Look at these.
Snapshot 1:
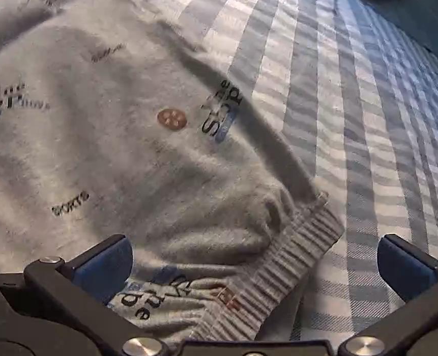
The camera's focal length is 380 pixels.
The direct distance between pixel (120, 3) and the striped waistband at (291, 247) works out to 8 inches.
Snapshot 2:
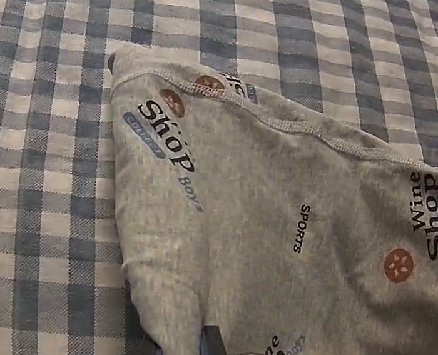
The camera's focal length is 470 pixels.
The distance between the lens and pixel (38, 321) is 9 inches.
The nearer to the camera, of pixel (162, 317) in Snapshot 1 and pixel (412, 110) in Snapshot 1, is pixel (162, 317) in Snapshot 1.
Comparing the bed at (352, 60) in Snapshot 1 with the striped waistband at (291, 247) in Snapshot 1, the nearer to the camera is the striped waistband.
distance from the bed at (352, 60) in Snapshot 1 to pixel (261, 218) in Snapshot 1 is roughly 15 inches
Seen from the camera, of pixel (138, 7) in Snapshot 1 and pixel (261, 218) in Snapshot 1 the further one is pixel (138, 7) in Snapshot 1.
